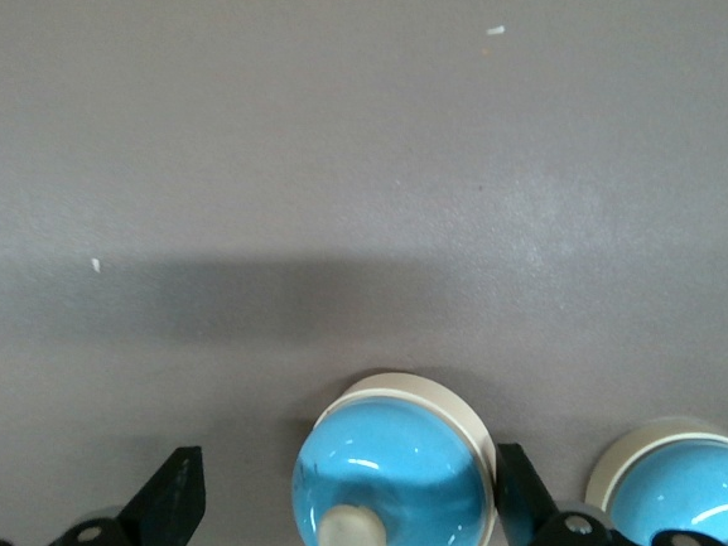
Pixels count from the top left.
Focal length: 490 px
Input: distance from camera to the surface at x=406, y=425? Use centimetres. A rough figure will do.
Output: I'd say 14 cm.
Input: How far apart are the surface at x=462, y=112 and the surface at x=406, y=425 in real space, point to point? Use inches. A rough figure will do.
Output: ~4 in
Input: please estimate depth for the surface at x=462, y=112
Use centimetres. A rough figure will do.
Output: That's 17 cm.
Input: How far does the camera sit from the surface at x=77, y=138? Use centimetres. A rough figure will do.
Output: 18 cm from the camera.
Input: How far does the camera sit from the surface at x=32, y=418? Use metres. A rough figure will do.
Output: I'd say 0.18 m.
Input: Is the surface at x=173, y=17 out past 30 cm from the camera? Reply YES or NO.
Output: NO.
